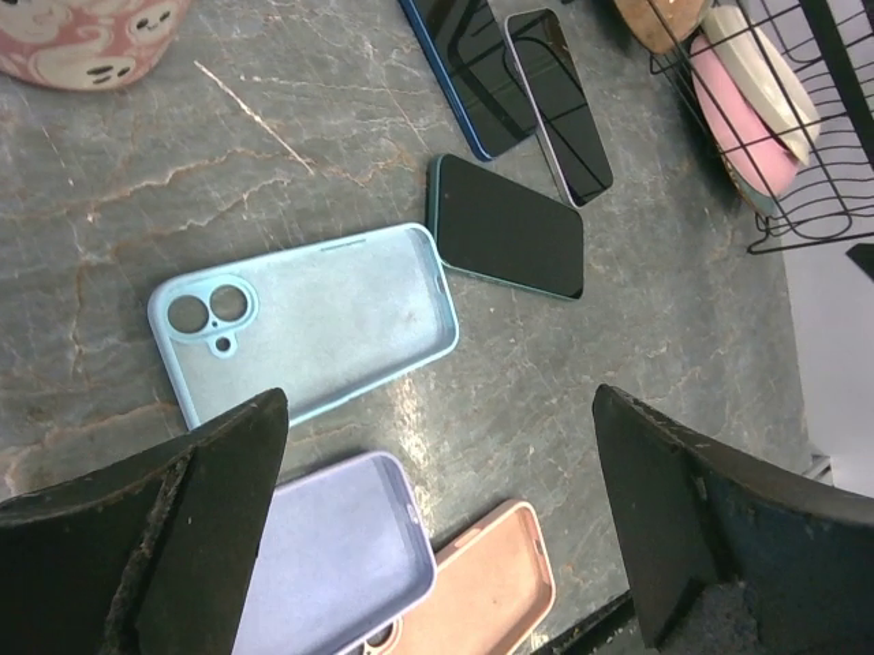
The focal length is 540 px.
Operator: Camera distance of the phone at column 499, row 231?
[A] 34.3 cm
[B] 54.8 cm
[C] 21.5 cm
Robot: [A] 34.3 cm
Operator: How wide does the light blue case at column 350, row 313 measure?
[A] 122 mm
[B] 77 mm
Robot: [B] 77 mm
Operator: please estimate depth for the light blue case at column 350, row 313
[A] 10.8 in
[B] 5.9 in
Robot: [A] 10.8 in
